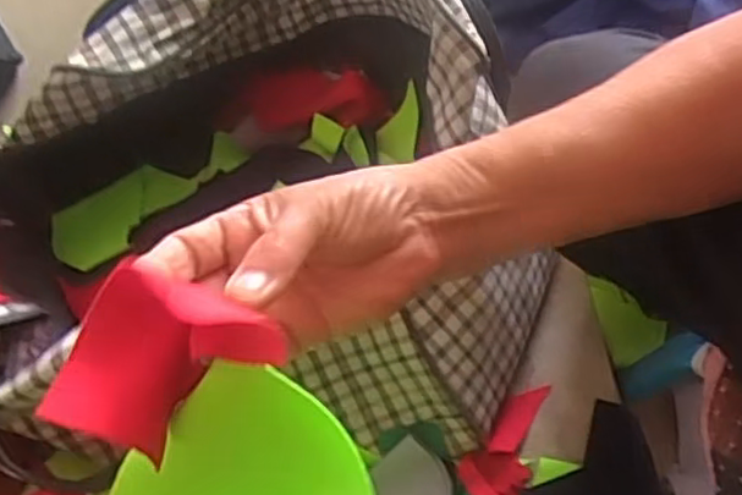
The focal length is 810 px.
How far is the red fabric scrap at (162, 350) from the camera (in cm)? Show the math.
Endpoints: (107, 277), (285, 363)
Actual size: about 7.0 cm
Apparent size = sqrt((285 - 107)^2 + (363 - 277)^2) = 198 px
Distance from the camera = focal length * actual size / apparent size = 810 * 7.0 / 198 = 28.6 cm
